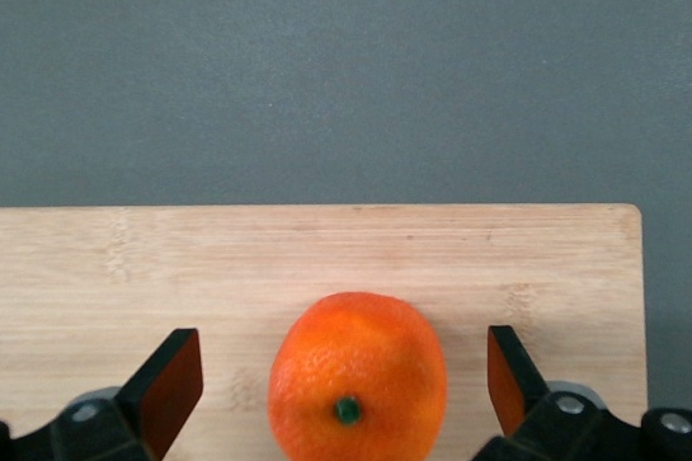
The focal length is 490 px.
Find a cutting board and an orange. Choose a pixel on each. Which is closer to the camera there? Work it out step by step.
Cutting board: at (78, 288), depth ≈ 22.5 cm
Orange: at (357, 380), depth ≈ 16.4 cm
Depths: 16.4 < 22.5
Closer to the camera: orange
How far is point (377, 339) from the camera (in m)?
0.17
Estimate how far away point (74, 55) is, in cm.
24.5
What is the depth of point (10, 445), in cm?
10.0
